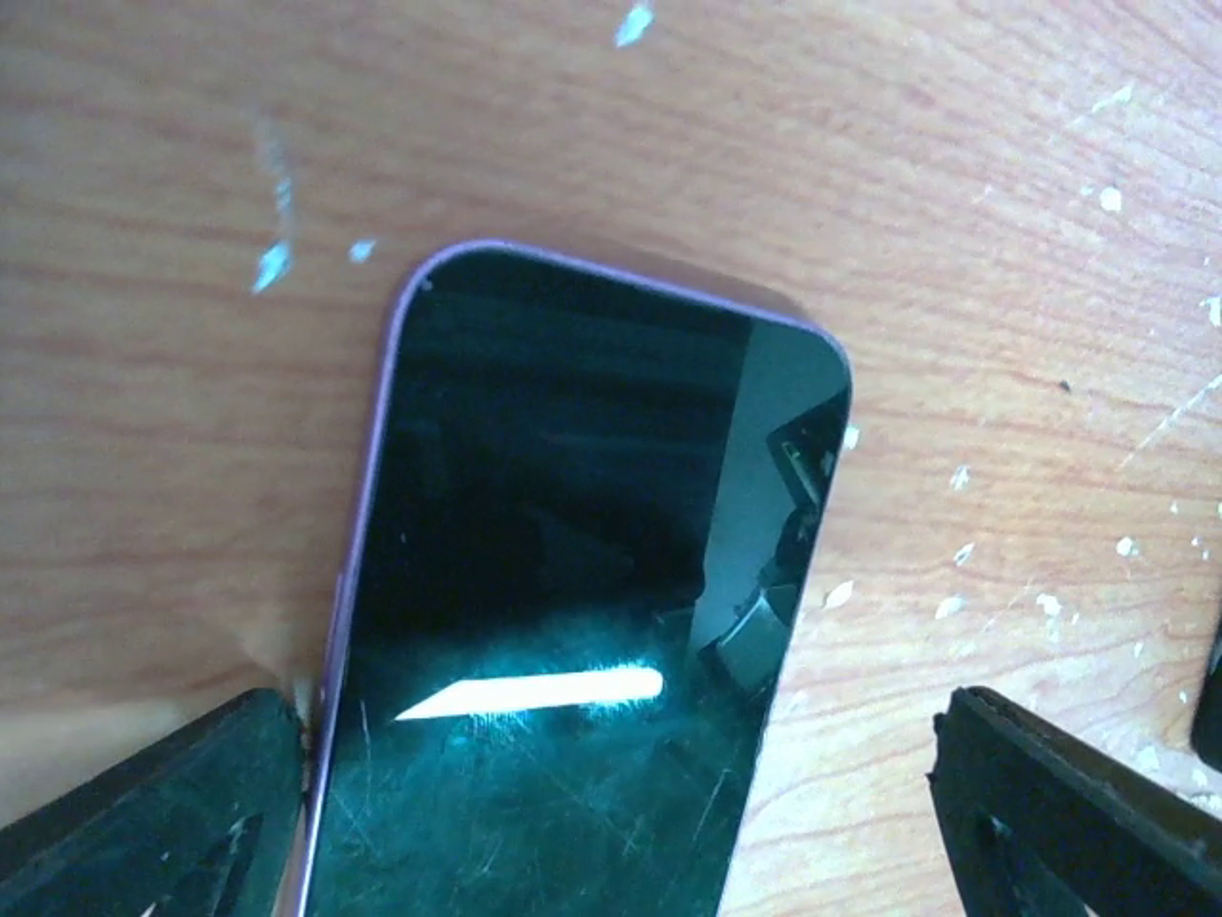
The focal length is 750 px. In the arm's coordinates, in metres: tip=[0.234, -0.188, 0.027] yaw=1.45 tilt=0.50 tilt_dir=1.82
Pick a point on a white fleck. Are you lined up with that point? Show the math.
White fleck: pixel (1110, 199)
Going straight down, the gripper lands at: (566, 677)
Offset right in the picture ≈ 0.115 m
Offset up in the picture ≈ 0.068 m
Picture right, in the arm's axes = (cos(yaw), sin(yaw)) = (cos(1.45), sin(1.45)) = (0.121, 0.993)
Picture up, in the arm's axes = (-sin(yaw), cos(yaw)) = (-0.993, 0.121)
Move = offset right * picture right + offset up * picture up = 0.115 * (0.121, 0.993) + 0.068 * (-0.993, 0.121) = (-0.054, 0.122) m
New position = tip + move = (0.234, -0.188) + (-0.054, 0.122) = (0.180, -0.066) m
Distance to move = sqrt((-0.054)^2 + 0.122^2) = 0.133 m
Lined up (within 0.02 m)? 0.133 >= 0.02, so no
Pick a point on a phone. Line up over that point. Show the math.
Phone: pixel (604, 447)
Going straight down, the gripper lands at: (566, 677)
Offset right in the picture ≈ 0.007 m
Offset up in the picture ≈ 0.033 m
Picture right, in the arm's axes = (cos(yaw), sin(yaw)) = (cos(1.45), sin(1.45)) = (0.121, 0.993)
Picture up, in the arm's axes = (-sin(yaw), cos(yaw)) = (-0.993, 0.121)
Move = offset right * picture right + offset up * picture up = 0.007 * (0.121, 0.993) + 0.033 * (-0.993, 0.121) = (-0.032, 0.011) m
New position = tip + move = (0.234, -0.188) + (-0.032, 0.011) = (0.202, -0.177) m
Distance to move = sqrt((-0.032)^2 + 0.011^2) = 0.034 m
Lined up before moving (within 0.02 m)? 0.034 >= 0.02, so no
